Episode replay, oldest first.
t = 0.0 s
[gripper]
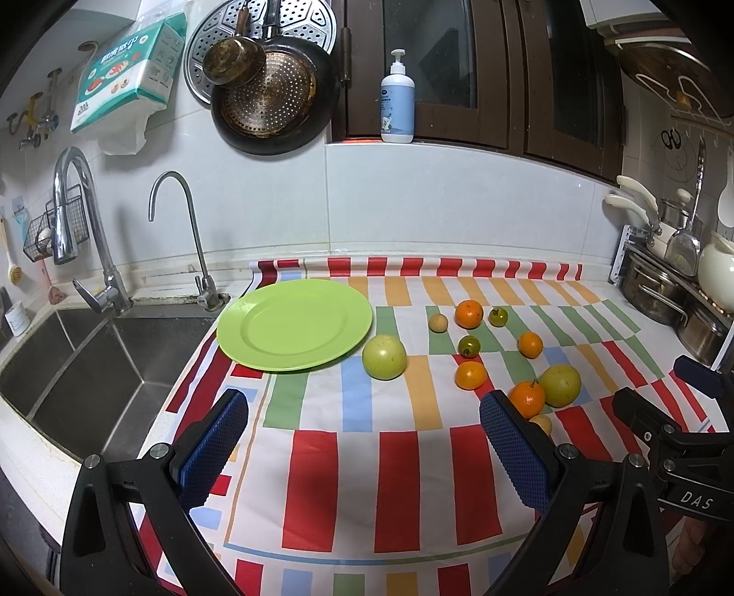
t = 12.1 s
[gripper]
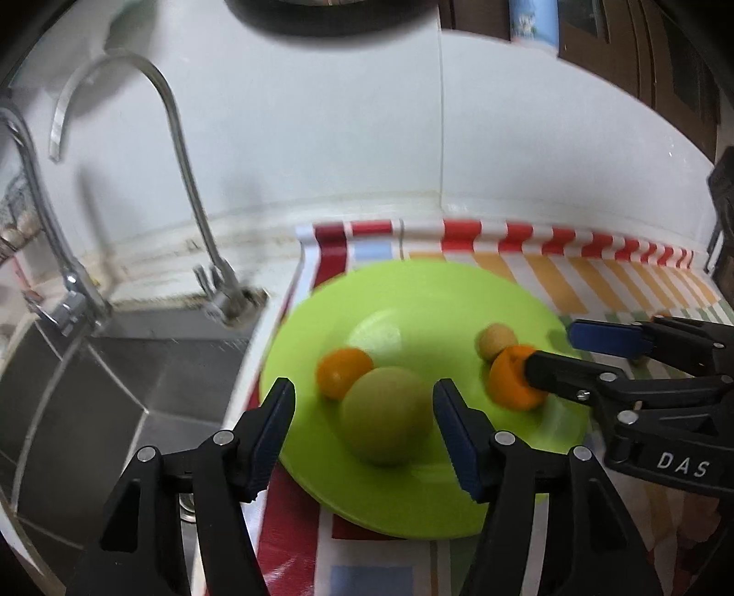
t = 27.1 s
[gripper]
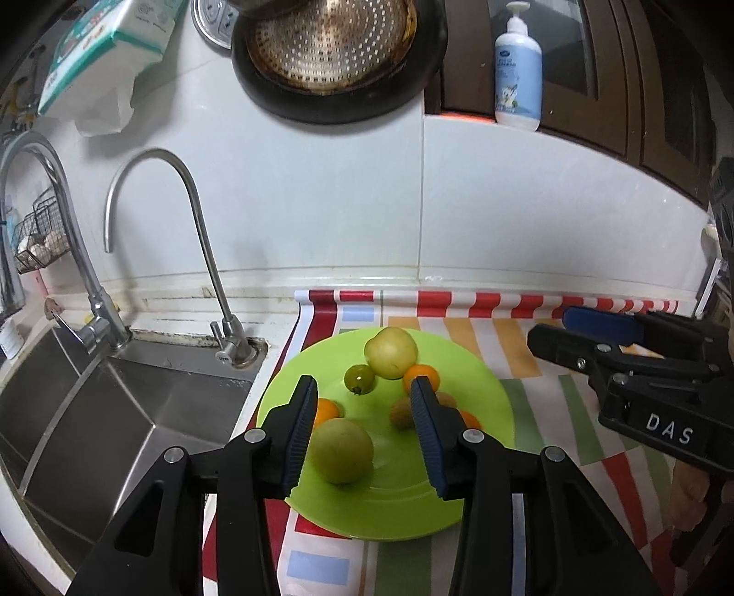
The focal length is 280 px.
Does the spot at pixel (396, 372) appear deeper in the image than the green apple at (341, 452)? Yep
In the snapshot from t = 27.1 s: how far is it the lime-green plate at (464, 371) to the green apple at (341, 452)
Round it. 6 inches
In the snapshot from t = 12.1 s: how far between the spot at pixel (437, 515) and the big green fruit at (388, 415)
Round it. 2 inches
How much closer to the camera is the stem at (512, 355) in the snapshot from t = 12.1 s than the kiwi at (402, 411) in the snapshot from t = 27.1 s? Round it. 3 inches
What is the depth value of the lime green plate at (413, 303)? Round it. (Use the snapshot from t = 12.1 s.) 9 inches
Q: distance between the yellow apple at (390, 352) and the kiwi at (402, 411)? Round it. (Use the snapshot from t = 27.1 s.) 2 inches
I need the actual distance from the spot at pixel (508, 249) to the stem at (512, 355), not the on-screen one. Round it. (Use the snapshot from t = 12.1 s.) 8 inches
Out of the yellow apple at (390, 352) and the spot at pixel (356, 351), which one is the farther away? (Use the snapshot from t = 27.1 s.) The spot at pixel (356, 351)
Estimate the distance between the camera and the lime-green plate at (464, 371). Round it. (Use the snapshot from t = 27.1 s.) 10 inches
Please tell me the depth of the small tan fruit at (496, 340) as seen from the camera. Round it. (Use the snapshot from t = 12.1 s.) 7 inches
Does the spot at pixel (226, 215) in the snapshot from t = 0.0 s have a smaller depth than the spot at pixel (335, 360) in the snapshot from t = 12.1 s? Nope
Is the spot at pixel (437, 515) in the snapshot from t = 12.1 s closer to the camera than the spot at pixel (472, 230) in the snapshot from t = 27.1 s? Yep
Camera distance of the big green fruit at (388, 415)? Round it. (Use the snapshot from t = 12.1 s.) 5 inches
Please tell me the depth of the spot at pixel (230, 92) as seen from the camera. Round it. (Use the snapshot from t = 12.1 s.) 8 inches
